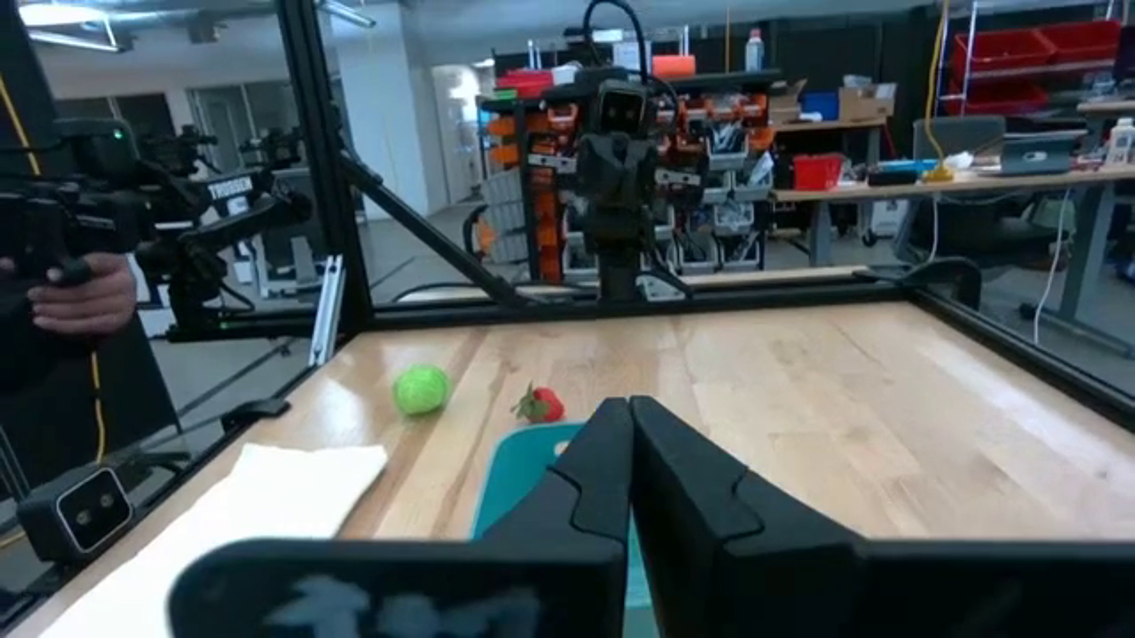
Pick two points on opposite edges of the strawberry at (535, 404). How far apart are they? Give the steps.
Real size ≈ 4.0 cm
Endpoints: (516, 404), (563, 404)
Apparent size = 563 − 516 = 47 px
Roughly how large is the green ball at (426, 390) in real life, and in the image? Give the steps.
Real size ≈ 4.8 cm
Endpoints: (394, 390), (447, 390)
Apparent size = 447 − 394 = 53 px
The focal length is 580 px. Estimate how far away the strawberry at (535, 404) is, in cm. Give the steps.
Depth = focal length × real size / apparent size = 580 × 4.0 / 47 = 49.4 cm
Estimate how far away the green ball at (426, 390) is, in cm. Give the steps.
Depth = focal length × real size / apparent size = 580 × 4.8 / 53 = 52.5 cm
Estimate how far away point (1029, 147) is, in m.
2.187
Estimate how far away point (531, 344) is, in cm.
69.7
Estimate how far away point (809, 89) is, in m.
3.710
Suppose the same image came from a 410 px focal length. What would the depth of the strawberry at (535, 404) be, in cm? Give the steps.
Depth = focal length × real size / apparent size = 410 × 4.0 / 47 = 34.9 cm
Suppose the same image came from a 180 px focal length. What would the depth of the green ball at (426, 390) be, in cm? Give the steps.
Depth = focal length × real size / apparent size = 180 × 4.8 / 53 = 16.3 cm
